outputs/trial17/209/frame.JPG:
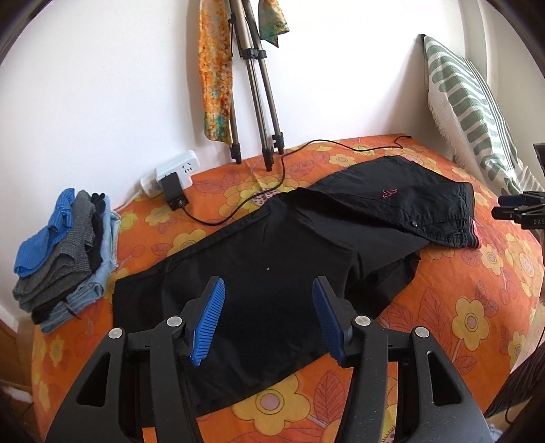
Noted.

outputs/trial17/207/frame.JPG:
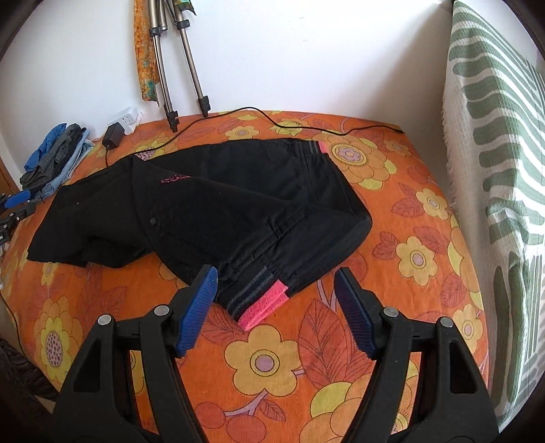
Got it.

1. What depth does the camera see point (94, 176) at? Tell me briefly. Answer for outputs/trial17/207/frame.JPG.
Somewhere near 31 centimetres.
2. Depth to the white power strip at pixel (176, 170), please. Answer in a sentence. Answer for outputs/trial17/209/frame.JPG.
It's 39 centimetres away.
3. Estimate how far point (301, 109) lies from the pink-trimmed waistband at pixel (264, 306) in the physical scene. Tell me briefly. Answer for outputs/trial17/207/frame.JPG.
Close to 45 centimetres.
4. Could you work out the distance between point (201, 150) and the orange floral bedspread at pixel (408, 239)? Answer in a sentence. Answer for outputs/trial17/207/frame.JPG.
They're about 34 centimetres apart.
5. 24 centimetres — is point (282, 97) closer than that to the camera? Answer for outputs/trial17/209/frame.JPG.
Nope
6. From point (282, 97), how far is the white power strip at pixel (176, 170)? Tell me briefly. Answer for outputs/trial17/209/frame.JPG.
Best guess: 29 centimetres.
